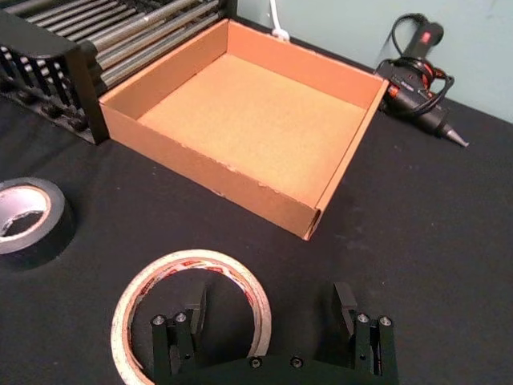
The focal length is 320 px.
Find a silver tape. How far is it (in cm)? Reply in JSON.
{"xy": [56, 229], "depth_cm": 20.0}
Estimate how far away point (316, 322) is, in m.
0.203
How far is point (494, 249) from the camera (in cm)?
25.5
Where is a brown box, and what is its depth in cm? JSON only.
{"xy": [200, 165], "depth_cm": 24.1}
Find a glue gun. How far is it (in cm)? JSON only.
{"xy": [418, 76], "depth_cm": 33.2}
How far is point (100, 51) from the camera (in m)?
0.240
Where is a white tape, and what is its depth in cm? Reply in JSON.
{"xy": [189, 261], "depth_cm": 21.5}
